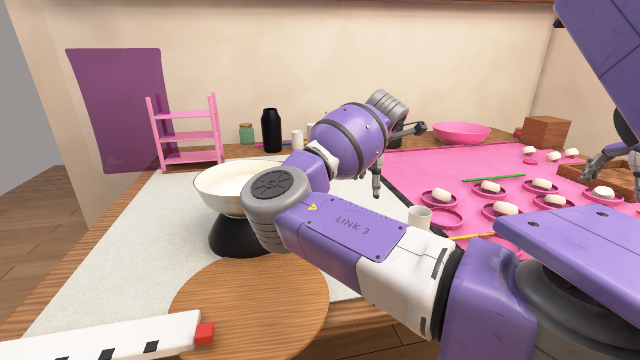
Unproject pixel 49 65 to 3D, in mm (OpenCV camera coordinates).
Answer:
(-1435, -607, 1569)

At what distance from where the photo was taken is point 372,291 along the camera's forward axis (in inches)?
11.16

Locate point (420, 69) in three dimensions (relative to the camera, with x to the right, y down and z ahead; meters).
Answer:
(0.682, -0.750, 2.006)

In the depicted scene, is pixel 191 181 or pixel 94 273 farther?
pixel 191 181

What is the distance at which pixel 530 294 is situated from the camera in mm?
203

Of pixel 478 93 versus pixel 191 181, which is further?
pixel 478 93

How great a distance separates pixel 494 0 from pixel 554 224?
213.9cm

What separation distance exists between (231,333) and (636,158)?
0.885m

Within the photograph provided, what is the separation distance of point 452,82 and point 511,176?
1108mm

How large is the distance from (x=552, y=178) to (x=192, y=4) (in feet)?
6.384

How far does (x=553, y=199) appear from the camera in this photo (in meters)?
0.989

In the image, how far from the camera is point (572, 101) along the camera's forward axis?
2.005 metres

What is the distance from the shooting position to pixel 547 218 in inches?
8.55

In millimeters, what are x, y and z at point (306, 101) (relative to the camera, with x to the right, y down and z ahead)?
(-88, -511, 1926)

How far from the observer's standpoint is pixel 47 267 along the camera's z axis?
1.852 m

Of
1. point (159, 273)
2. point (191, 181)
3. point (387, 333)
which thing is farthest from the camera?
point (387, 333)

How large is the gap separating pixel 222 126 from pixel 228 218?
1233mm

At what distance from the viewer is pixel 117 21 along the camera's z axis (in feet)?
5.112

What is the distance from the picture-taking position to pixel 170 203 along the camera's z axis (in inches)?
41.73

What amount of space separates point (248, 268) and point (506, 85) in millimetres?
2327

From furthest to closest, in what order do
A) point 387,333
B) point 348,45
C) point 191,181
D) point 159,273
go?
point 348,45 → point 387,333 → point 191,181 → point 159,273

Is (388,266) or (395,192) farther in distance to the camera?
(395,192)

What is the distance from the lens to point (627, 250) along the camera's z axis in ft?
0.587
